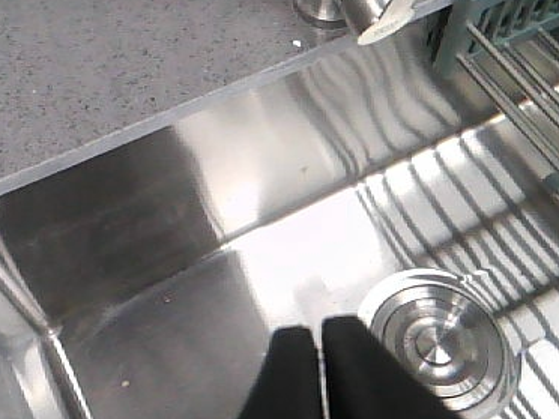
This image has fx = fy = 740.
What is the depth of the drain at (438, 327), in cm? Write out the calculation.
True size ≈ 13.0 cm
Opposite edges: (391, 276), (507, 402)
Size in the image = √((507 - 391)² + (402 - 276)²) = 171 px
Distance = focal length × true size / size in the image = 740 × 13.0 / 171 = 56.3 cm
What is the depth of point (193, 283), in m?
0.605
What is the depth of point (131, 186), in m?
0.499
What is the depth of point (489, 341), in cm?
59.4
